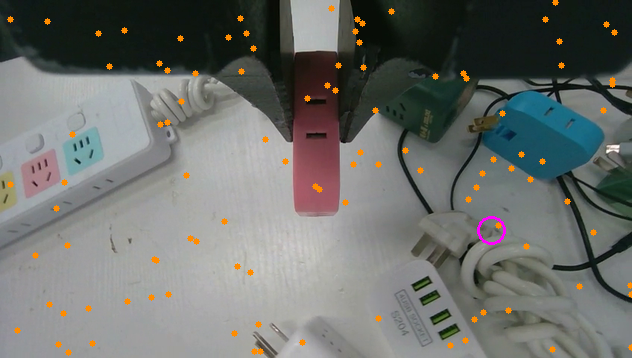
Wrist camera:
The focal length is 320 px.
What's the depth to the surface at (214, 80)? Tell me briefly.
Roughly 0.306 m from the viewpoint.
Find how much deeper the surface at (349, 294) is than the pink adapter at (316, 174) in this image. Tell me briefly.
By about 0.126 m.
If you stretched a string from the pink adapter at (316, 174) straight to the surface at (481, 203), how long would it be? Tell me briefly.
About 0.184 m apart.
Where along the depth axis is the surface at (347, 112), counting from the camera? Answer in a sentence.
The camera is 0.105 m from the surface at (347, 112).
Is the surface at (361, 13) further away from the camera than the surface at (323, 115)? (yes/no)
No
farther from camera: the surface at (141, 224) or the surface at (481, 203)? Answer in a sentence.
The farther one is the surface at (141, 224).
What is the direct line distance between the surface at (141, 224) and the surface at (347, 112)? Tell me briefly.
Roughly 0.275 m in a straight line.
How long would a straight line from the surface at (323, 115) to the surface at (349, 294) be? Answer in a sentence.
I get 0.172 m.
